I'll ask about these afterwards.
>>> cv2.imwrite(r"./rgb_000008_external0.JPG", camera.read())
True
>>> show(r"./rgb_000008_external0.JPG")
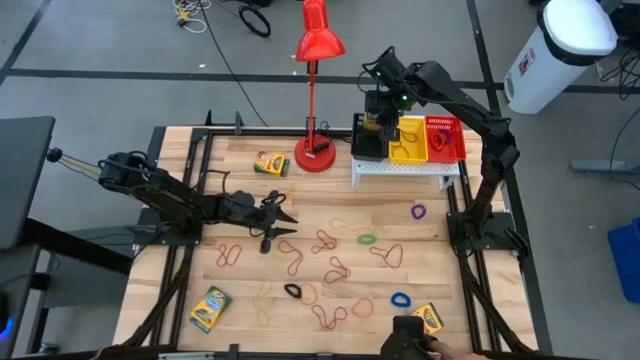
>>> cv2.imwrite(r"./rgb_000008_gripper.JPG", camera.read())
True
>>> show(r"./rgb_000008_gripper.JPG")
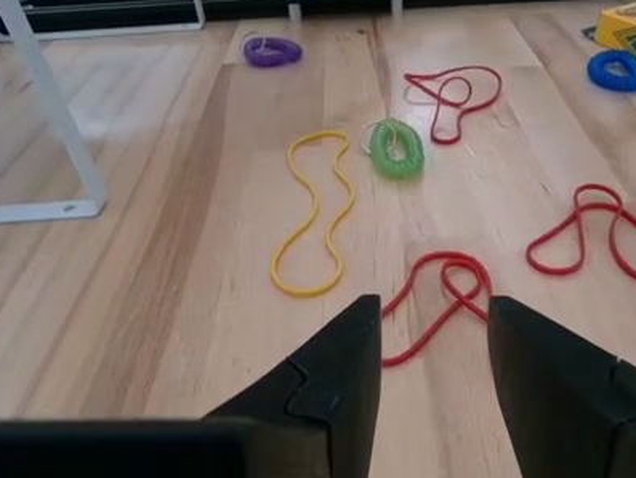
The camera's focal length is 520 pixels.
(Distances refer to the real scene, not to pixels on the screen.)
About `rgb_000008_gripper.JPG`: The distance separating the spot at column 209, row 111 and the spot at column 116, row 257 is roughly 16.0 cm.
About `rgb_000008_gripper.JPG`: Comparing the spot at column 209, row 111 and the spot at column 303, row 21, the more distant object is the spot at column 303, row 21.
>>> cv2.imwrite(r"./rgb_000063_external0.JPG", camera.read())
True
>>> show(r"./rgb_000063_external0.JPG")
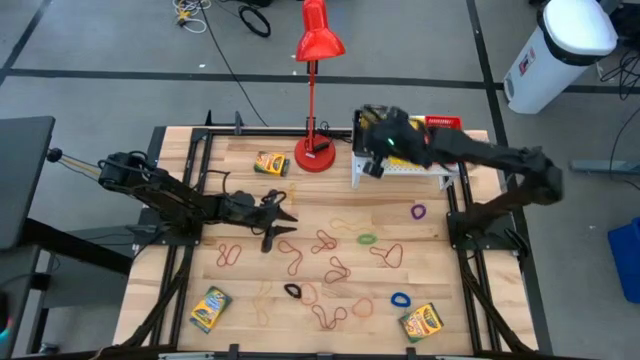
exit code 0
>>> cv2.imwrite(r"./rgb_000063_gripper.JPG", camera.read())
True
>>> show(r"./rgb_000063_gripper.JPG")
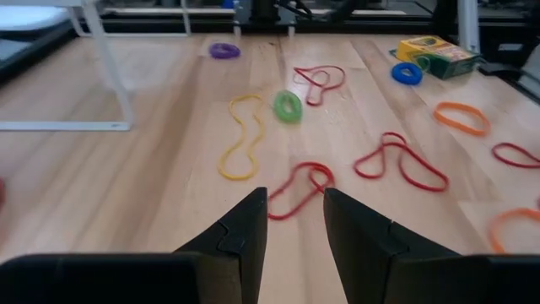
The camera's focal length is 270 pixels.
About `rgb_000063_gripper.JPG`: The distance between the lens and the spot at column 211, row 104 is 34.7 cm.
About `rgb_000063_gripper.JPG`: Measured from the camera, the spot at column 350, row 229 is 7.8 cm away.
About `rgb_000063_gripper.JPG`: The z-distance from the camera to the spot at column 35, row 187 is 24.0 cm.
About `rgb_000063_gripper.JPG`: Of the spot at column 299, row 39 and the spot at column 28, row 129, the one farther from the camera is the spot at column 299, row 39.
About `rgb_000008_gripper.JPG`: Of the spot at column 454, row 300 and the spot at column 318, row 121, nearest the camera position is the spot at column 454, row 300.
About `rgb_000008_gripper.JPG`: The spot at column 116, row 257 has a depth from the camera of 29.2 cm.
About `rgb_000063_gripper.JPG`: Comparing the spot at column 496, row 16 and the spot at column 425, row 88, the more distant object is the spot at column 496, row 16.
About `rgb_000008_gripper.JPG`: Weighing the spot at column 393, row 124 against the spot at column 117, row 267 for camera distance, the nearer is the spot at column 117, row 267.
